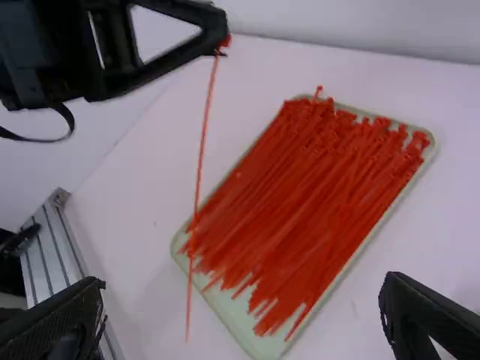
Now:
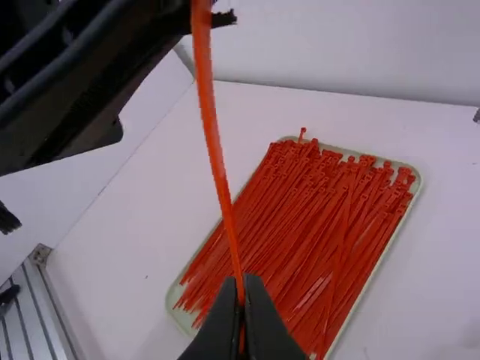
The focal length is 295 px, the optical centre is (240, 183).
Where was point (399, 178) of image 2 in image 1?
[412, 142]
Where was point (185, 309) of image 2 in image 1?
[188, 256]
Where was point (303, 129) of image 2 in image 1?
[319, 87]
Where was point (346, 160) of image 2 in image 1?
[360, 122]
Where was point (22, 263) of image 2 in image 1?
[43, 205]
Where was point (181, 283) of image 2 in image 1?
[186, 231]
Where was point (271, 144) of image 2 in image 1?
[285, 101]
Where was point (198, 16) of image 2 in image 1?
moved
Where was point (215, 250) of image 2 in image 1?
[221, 203]
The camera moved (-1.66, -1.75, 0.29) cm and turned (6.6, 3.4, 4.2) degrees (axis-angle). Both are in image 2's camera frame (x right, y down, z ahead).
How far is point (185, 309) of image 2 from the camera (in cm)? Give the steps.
In image 1: (188, 256)
Lens distortion: small
With the camera's turn undone = (188, 256) rotated by (-6.6, -3.4, -4.2) degrees = (175, 299)
Disparity in x = 175 - 185 = -10 px
Pixels from centre = 175 - 240 = -65 px
Depth = (focal length * move right - pixels from centre * move ahead) / disparity = (295 * (-1.66) - (-65) * 0.29) / (-10) = (-489.7 - (-18.85)) / (-10) = -470.85 / (-10) = 47.1 cm
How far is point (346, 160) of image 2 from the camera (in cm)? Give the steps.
In image 1: (360, 122)
Lens distortion: small
With the camera's turn undone = (360, 122) rotated by (-6.6, -3.4, -4.2) degrees = (335, 150)
Disparity in x = 335 - 346 = -11 px
Pixels from centre = 335 - 240 = 95 px
Depth = (focal length * move right - pixels from centre * move ahead) / disparity = (295 * (-1.66) - 95 * 0.29) / (-11) = (-489.7 - 27.55) / (-11) = -517.25 / (-11) = 47.0 cm
